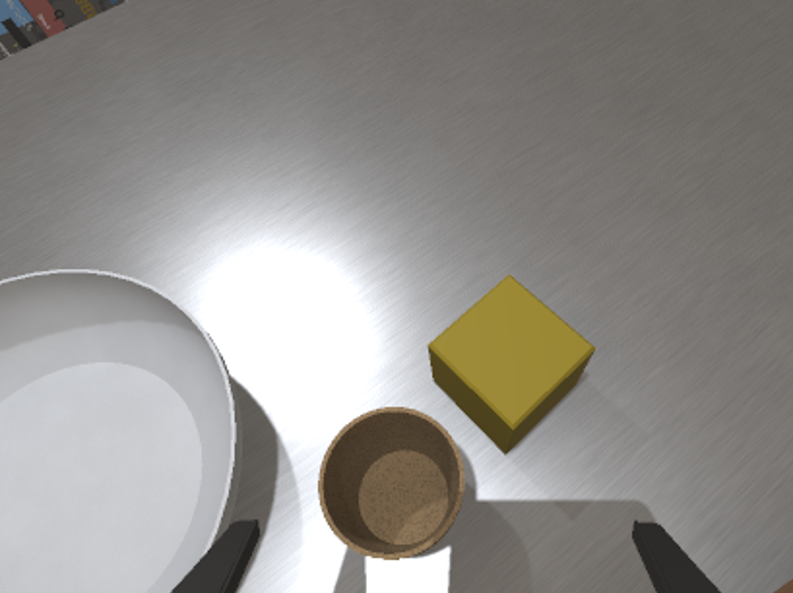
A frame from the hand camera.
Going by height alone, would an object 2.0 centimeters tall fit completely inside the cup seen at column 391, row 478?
Yes.
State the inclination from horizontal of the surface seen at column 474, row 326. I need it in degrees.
Approximately 1 degree.
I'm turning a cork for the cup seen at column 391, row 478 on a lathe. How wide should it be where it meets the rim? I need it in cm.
Approximately 4.9 centimeters.
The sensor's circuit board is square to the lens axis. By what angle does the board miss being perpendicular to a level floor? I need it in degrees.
Approximately 62 degrees.
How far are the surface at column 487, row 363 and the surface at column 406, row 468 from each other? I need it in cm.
Approximately 6.4 centimeters.
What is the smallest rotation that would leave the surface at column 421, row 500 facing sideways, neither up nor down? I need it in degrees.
Approximately 90 degrees.
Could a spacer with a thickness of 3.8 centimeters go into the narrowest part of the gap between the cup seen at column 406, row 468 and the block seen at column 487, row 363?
No.
